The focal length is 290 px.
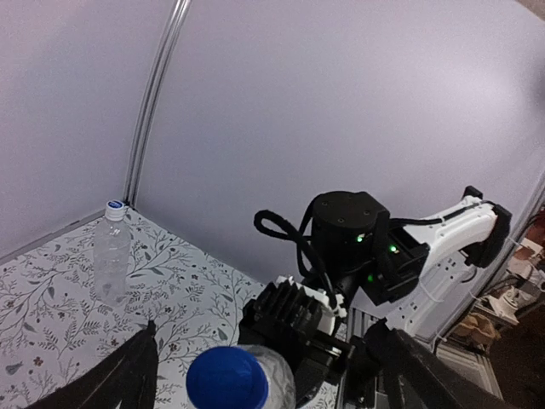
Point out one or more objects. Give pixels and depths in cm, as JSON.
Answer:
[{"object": "blue cap", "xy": [227, 380], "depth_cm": 8.7}, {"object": "plain bottle", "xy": [111, 260], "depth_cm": 43.6}, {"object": "back wall", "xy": [341, 102], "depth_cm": 61.2}]

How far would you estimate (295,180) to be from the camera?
0.69m

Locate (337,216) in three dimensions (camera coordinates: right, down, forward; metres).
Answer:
(0.056, 0.013, 0.238)

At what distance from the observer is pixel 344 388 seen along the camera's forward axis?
19.22 inches

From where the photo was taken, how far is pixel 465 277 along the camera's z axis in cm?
41.2

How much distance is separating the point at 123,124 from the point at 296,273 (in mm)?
612

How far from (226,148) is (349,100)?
321 millimetres

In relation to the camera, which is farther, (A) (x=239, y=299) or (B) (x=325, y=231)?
(A) (x=239, y=299)

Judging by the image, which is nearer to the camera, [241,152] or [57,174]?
[57,174]

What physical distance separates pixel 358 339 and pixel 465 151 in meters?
0.51

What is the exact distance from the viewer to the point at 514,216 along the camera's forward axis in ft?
1.80

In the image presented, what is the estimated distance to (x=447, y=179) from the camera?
584mm

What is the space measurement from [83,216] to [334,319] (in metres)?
0.73

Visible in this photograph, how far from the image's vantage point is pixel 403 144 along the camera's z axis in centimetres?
59.6

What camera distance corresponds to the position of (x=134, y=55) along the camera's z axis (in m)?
0.60

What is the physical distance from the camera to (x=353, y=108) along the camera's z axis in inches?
23.89

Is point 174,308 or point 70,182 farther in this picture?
point 70,182

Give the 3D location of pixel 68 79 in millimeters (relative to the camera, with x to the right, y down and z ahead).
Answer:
(-406, -244, 454)
